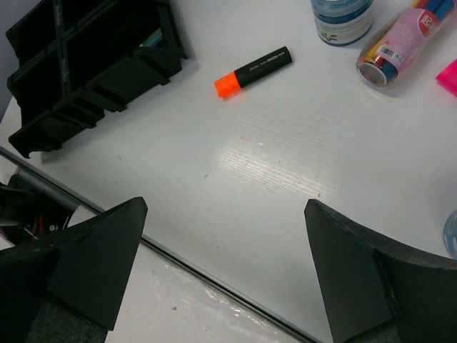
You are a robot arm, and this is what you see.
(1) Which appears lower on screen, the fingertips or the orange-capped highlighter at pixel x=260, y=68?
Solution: The fingertips
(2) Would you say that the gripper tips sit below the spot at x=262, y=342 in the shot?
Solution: No
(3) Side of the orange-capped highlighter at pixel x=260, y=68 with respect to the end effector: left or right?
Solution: Right
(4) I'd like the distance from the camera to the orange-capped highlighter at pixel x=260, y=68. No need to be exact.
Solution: About 14 inches
